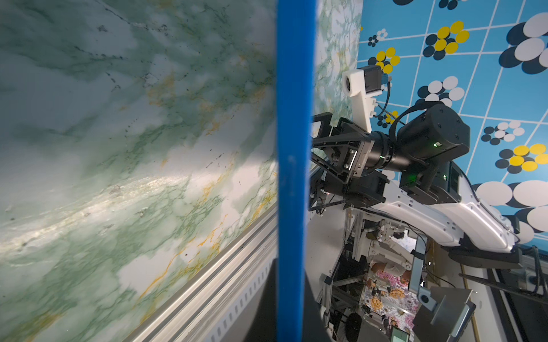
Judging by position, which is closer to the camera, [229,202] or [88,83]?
[88,83]

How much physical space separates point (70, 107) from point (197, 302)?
0.777ft

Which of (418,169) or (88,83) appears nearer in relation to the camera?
(88,83)

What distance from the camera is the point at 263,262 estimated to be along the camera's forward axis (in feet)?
1.200

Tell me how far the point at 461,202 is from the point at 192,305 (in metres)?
0.435

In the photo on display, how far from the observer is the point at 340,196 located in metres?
0.491

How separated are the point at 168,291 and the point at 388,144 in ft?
1.119

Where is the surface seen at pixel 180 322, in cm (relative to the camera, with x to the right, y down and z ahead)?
(-12.1, 17.9, 22.8)

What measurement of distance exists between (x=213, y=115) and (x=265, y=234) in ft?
0.752

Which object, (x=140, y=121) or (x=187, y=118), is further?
(x=187, y=118)

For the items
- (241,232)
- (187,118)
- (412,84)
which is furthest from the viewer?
(412,84)

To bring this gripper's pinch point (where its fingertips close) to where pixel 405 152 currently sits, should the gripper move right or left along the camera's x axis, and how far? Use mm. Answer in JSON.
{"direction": "right", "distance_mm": 187}

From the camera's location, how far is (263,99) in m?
0.283

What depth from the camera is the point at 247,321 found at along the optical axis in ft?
1.158

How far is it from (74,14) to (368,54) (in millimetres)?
740

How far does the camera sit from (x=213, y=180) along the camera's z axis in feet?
0.761

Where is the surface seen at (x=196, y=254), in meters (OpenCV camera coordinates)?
(-0.102, 0.104, 0.229)

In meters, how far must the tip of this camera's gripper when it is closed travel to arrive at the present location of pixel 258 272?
0.302

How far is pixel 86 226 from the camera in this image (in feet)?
0.460

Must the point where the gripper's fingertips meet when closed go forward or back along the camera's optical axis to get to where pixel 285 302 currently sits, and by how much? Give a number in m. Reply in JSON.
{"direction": "back", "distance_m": 0.043}

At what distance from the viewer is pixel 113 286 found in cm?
16.2

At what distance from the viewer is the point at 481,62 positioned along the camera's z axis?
52.7 cm

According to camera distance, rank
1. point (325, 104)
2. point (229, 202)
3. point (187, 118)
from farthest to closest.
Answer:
point (325, 104), point (229, 202), point (187, 118)

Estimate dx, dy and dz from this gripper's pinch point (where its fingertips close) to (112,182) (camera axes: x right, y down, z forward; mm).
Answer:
(-131, -35, 53)

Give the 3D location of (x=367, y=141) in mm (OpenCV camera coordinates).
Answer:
(114, -25, 258)

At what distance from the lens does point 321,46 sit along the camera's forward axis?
408mm

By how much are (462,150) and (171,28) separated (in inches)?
14.24
